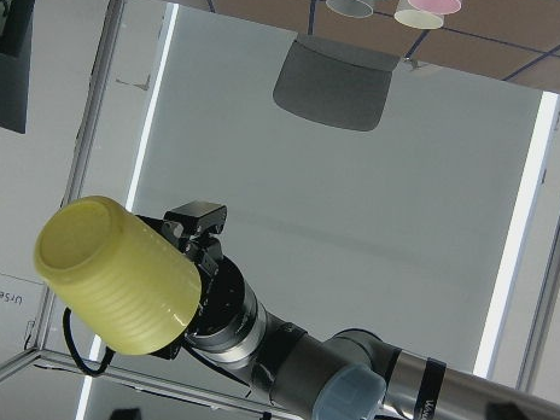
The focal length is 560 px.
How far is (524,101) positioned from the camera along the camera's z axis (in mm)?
2490

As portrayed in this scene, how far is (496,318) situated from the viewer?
99.48 inches

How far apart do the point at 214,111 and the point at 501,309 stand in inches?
61.54

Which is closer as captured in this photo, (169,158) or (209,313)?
(209,313)

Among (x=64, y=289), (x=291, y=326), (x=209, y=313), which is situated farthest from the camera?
(x=291, y=326)

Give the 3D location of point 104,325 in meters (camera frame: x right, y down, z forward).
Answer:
(-0.119, 0.078, 0.377)

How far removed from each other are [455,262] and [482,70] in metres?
1.357

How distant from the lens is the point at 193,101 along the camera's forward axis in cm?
252.9

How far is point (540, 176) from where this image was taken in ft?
8.210

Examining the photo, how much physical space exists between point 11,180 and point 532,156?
7.620 ft

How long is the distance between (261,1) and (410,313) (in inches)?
68.25

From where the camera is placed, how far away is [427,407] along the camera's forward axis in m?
0.632

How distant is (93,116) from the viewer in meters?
1.321

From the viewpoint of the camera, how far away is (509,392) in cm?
62.9

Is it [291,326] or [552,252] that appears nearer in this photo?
[291,326]

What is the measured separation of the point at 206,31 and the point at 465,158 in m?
1.279

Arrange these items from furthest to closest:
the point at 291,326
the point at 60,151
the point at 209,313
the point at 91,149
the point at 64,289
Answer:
the point at 60,151 → the point at 91,149 → the point at 291,326 → the point at 209,313 → the point at 64,289

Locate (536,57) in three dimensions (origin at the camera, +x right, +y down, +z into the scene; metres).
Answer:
(0.524, -0.312, 1.160)

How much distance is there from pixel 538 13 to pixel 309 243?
167.2 centimetres

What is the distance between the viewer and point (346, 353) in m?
0.605

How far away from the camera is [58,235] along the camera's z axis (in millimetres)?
369

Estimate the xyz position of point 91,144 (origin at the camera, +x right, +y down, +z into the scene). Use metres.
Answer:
(-0.451, -0.157, 1.334)

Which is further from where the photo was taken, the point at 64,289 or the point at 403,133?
the point at 403,133
